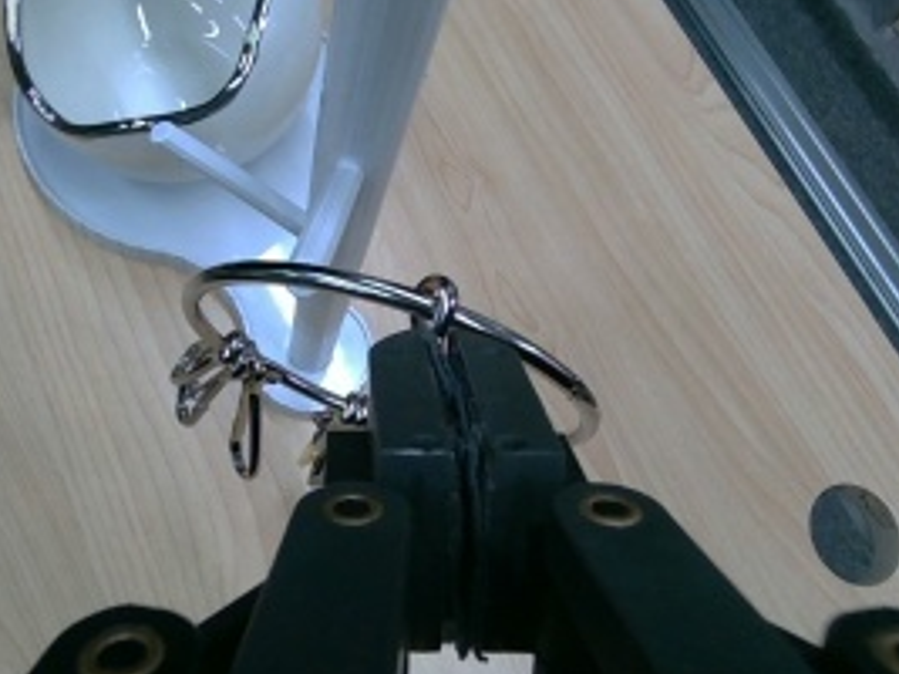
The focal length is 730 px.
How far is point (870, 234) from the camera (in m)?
1.187
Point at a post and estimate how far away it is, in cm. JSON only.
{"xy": [375, 92], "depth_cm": 14.1}
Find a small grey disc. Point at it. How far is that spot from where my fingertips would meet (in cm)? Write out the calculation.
Where the fingertips would meet: pixel (430, 385), depth ≈ 11.2 cm
Small grey disc: pixel (853, 534), depth ≈ 36.6 cm
Ahead = object depth - fingertip depth = 36.6 - 11.2 = 25.4 cm
Right of the fingertips ≈ 23.4 cm
Down from the fingertips ≈ 9.0 cm
Straight-line distance = √(ahead² + right² + down²) = √(25.4² + 23.4² + 9.0²) = 35.7 cm
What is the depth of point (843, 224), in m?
1.186
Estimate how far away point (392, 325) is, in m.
0.361
